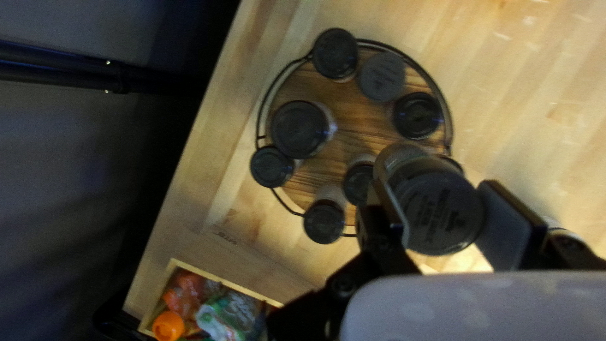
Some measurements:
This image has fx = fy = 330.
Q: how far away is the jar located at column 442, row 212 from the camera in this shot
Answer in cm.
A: It's about 15.1 cm away.
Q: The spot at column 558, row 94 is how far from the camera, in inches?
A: That's 15.6 in.
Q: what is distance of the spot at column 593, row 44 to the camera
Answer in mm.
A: The camera is 379 mm from the spot at column 593, row 44.
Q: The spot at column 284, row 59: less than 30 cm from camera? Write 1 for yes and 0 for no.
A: 0
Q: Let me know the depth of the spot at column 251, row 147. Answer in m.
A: It's roughly 0.479 m from the lens.
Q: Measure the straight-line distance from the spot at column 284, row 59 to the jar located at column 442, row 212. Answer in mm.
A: I'd say 352 mm.
